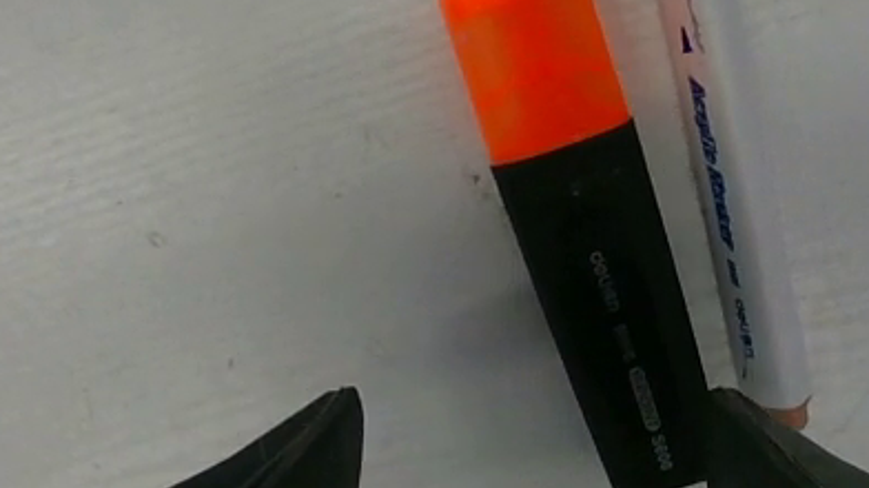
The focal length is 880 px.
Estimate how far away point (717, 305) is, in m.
0.176
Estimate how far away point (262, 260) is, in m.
0.174
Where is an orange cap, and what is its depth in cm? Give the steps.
Position in the image: (528, 38)
Opposite edges: (467, 79), (601, 34)
Apparent size = sqrt((601 - 467)**2 + (79 - 34)**2) = 141 px
Real size ~ 2.5 cm
Distance from the camera = focal length * real size / apparent size = 880 * 2.5 / 141 = 15.6 cm
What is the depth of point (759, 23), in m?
0.164
